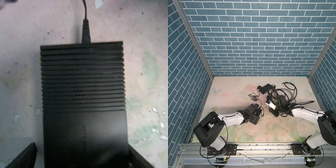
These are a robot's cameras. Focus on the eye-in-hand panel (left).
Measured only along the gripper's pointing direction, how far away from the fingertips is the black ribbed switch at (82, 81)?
7 millimeters
